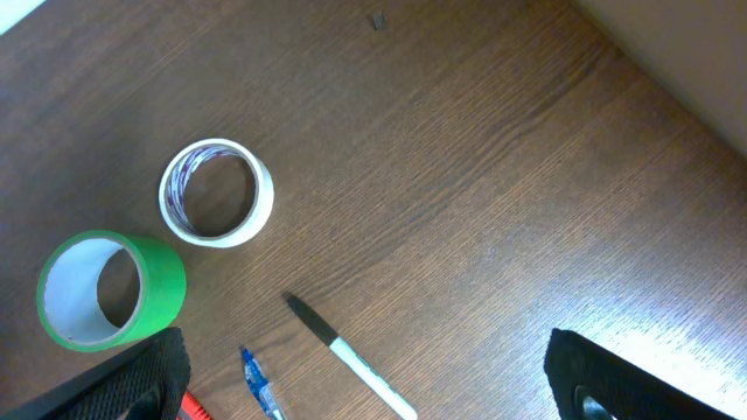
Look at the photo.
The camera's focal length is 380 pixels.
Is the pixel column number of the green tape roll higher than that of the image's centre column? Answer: no
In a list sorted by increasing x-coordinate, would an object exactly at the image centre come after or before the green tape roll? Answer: after
